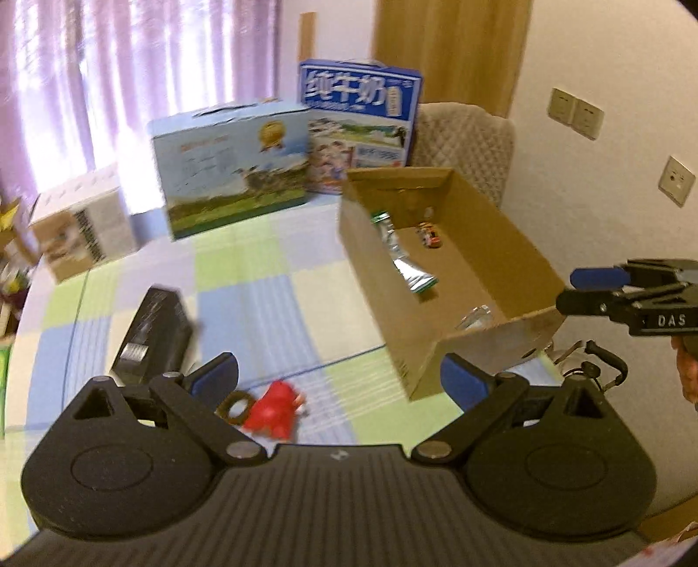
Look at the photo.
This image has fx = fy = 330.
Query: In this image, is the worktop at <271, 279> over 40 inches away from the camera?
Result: No
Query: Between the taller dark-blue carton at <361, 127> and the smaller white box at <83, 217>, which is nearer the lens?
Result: The smaller white box
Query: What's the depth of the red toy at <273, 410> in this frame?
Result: About 12.0 inches
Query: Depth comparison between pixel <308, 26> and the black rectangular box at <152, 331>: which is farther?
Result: Pixel <308, 26>
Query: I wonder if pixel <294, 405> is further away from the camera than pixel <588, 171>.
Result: No
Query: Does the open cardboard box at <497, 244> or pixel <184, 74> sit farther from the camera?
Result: Pixel <184, 74>
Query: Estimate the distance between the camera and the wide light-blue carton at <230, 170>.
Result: About 20.3 inches
